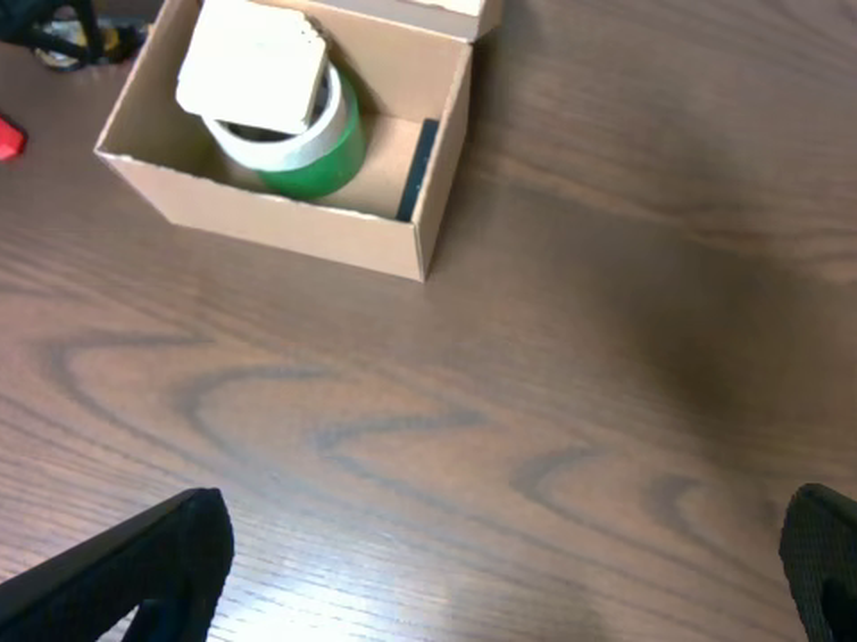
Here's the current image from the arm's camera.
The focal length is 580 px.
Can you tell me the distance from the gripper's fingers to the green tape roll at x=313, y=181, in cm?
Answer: 36.3
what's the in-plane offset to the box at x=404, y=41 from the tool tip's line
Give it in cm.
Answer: 6.8 to the left, 7.9 up
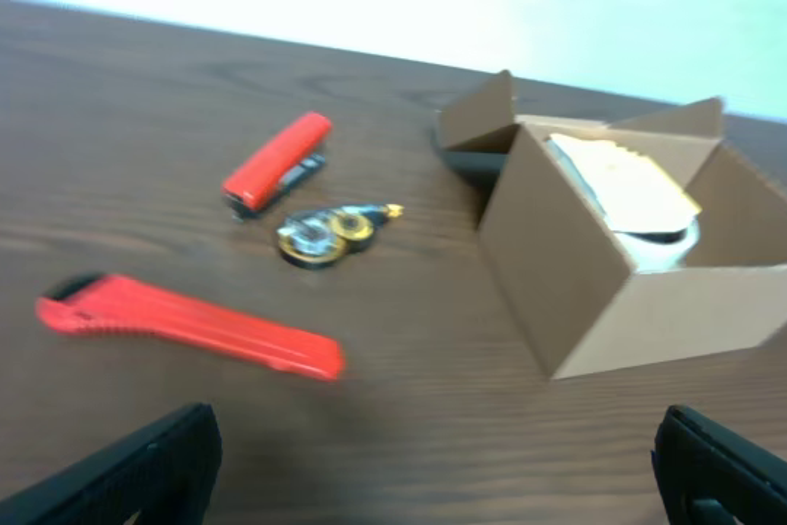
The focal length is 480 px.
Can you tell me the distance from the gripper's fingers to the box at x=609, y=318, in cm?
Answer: 18.0
